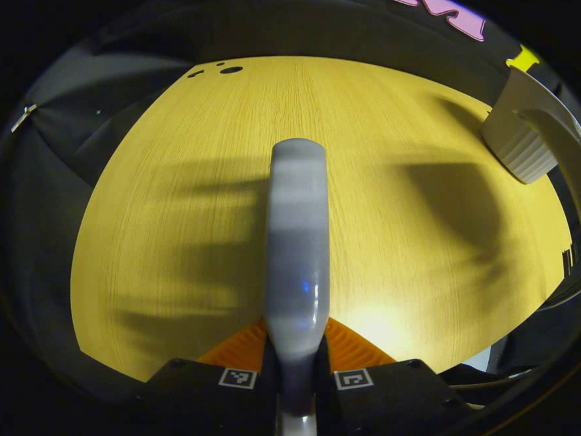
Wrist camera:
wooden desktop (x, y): <192, 244>
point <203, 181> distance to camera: 197 millimetres
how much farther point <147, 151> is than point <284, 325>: 125 millimetres
